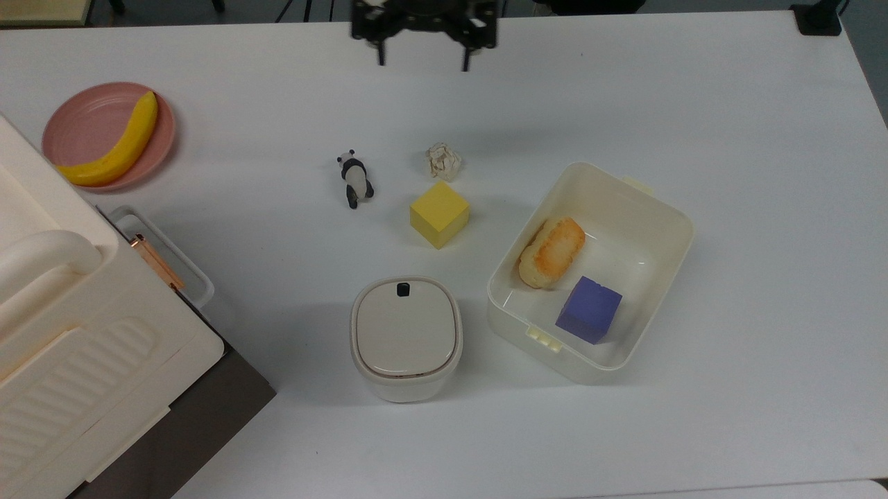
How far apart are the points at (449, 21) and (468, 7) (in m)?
0.023
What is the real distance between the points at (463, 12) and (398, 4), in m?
0.068
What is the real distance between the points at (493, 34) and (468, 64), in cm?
5.7
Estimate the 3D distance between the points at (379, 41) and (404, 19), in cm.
5.3
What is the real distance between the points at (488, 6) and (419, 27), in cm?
7.5
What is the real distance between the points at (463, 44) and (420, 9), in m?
0.091
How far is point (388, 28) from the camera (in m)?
0.618
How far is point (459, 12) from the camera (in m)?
0.597
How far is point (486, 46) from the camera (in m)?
0.639
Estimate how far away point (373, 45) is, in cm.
65.9
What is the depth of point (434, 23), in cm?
60.2
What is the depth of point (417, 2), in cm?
55.3
